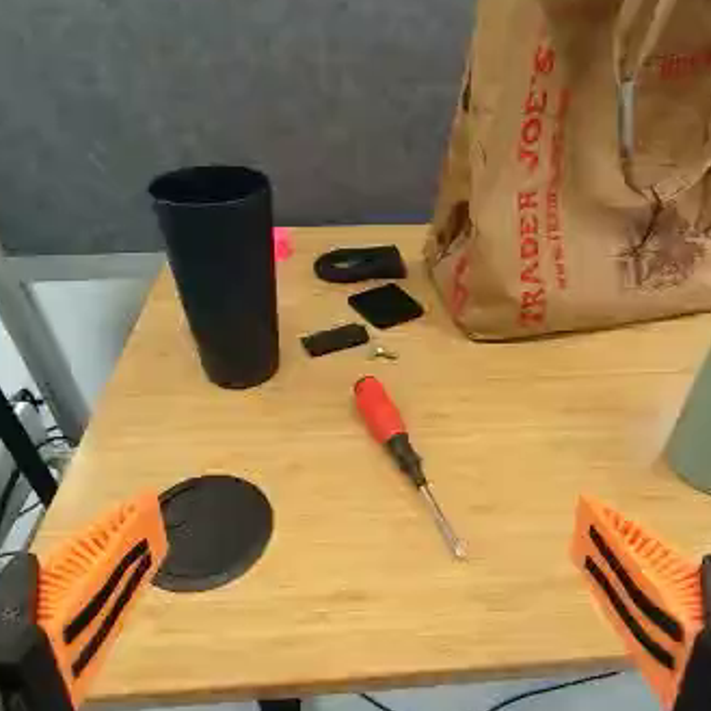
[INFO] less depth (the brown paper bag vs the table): The table
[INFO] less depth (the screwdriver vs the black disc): The black disc
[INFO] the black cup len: 0.184 m
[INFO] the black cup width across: 0.076 m
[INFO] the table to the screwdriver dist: 0.149 m
